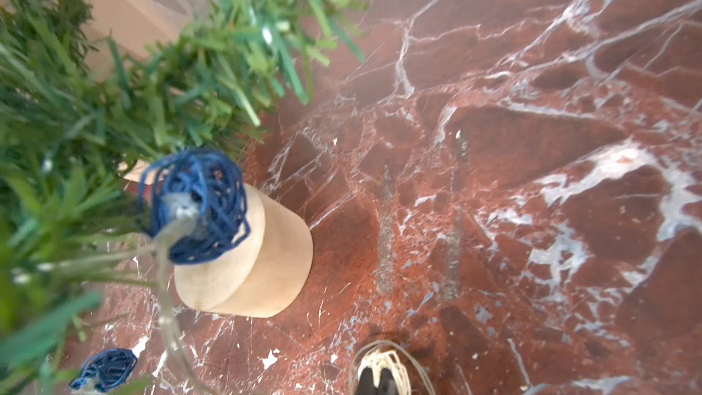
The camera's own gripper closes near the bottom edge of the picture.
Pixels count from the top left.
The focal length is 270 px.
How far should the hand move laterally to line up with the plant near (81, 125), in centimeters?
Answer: 8.4 cm left
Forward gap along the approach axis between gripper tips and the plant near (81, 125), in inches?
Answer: 0.7 in
